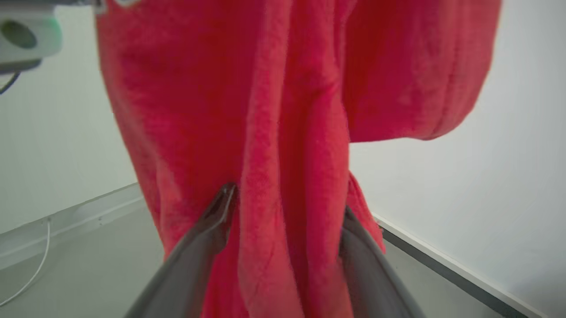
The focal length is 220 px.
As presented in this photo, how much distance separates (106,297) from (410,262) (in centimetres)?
79.0

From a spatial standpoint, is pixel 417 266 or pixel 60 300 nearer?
pixel 60 300

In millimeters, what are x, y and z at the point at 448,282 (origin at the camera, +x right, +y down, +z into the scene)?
(469, 299, 576)

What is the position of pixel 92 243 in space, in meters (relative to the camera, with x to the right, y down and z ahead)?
(-0.526, 0.189, 0.580)

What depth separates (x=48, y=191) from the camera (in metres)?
0.488

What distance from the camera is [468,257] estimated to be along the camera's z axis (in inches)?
20.69

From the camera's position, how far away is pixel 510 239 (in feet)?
1.451

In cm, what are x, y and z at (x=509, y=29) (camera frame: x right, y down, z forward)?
(39.1, -25.1, 33.3)

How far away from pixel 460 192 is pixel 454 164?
70mm

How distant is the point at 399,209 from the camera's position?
0.633m

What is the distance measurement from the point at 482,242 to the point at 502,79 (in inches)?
14.42

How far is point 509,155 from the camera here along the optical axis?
15.61 inches

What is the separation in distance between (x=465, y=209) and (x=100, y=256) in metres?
0.918

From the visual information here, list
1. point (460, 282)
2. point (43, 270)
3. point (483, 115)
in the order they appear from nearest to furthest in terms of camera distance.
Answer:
point (483, 115)
point (43, 270)
point (460, 282)

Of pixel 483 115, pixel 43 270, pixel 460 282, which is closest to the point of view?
pixel 483 115

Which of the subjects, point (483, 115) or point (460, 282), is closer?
point (483, 115)

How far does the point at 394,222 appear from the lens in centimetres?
66.5

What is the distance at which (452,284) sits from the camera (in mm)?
570

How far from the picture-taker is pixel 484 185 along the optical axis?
0.447m

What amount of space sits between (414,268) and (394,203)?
0.651 ft

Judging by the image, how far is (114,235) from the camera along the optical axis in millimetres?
595

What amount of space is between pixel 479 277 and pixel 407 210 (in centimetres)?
23.3
